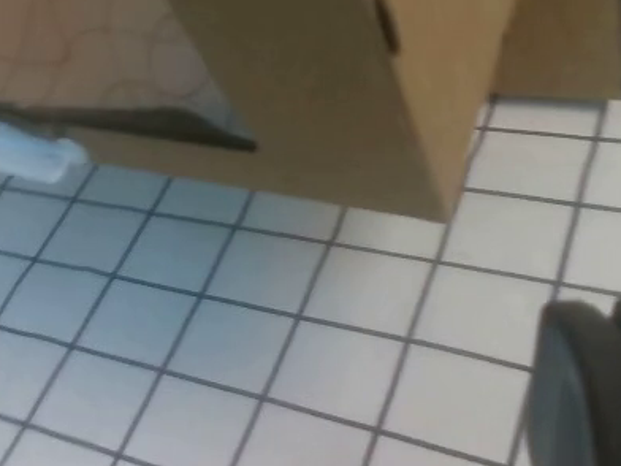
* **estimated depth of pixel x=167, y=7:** 0.209 m
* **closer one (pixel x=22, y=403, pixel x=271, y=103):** pixel x=271, y=103
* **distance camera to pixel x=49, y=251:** 0.462 m
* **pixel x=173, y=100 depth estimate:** 0.249 m
